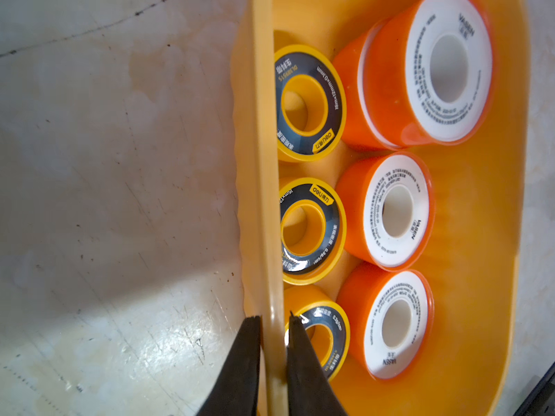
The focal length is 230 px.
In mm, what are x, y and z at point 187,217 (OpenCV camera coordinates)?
(-45, 4, 114)

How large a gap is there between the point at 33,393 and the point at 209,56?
15.7 cm

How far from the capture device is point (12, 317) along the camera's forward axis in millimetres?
87

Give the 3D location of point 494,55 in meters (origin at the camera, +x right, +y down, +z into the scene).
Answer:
(0.122, -0.080, 0.133)

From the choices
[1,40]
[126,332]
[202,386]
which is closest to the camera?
[1,40]

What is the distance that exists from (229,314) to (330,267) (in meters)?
0.061

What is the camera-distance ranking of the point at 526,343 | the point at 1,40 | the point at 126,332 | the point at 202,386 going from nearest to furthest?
the point at 1,40
the point at 126,332
the point at 202,386
the point at 526,343

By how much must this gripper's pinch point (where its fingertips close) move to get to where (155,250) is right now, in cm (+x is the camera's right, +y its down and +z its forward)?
(-5.4, -2.9, 1.2)

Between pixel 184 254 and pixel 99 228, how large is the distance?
38 millimetres

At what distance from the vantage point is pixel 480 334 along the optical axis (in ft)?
0.517

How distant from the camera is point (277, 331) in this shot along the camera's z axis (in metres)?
0.070

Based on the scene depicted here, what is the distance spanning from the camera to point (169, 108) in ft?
0.343

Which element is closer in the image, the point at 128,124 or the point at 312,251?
the point at 128,124

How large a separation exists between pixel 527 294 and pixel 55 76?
0.510 meters

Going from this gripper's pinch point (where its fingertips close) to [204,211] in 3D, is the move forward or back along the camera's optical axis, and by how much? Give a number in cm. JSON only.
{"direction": "forward", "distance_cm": 2.1}

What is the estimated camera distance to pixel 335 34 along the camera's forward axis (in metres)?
0.136

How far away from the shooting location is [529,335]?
34.5cm

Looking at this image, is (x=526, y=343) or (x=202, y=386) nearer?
(x=202, y=386)

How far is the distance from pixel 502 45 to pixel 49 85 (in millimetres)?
222

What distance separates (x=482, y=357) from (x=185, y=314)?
0.183 metres

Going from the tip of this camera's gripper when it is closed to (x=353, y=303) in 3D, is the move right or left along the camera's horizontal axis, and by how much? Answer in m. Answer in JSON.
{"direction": "right", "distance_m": 0.052}

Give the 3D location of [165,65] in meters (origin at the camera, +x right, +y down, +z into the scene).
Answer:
(-0.051, -0.061, 0.102)

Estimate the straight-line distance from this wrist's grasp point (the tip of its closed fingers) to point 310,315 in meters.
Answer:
0.038

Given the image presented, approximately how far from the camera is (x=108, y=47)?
3.59 inches

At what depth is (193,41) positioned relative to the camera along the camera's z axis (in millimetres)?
106

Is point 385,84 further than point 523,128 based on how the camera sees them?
No

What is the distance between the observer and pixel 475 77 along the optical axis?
0.128 metres
